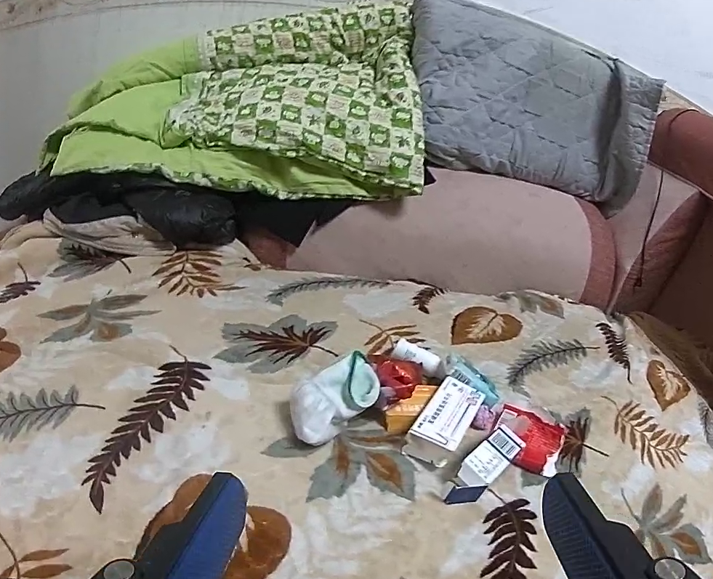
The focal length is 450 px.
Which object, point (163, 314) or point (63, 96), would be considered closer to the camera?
point (163, 314)

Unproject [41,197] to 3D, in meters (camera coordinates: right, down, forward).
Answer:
(-0.549, -0.183, 0.629)

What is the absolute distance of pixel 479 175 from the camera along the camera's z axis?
0.88 meters

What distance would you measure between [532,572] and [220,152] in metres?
0.73

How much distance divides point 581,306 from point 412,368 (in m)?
0.53

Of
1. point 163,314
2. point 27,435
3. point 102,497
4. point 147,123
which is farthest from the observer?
point 147,123

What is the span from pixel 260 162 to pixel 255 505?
0.56 metres

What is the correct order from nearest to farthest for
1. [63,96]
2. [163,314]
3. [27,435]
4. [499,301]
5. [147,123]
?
1. [27,435]
2. [163,314]
3. [147,123]
4. [499,301]
5. [63,96]

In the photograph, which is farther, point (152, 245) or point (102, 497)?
point (152, 245)

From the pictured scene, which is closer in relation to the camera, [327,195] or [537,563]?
[537,563]

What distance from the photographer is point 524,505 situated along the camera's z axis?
0.38m

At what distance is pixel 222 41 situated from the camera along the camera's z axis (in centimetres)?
77.3

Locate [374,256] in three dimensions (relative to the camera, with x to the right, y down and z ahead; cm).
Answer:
(3.2, -6.0, 80.0)

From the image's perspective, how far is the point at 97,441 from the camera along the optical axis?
0.35 meters

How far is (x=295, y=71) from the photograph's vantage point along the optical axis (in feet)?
2.56

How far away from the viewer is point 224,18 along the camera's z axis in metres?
0.85

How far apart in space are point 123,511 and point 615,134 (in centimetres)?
108.6

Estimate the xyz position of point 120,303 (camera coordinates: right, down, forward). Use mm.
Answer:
(-334, 9, 569)

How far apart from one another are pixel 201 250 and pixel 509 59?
27.66 inches

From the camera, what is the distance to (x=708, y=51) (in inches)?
34.92

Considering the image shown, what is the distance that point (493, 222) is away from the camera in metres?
0.83

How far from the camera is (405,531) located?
340mm

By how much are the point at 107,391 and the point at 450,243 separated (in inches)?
24.60
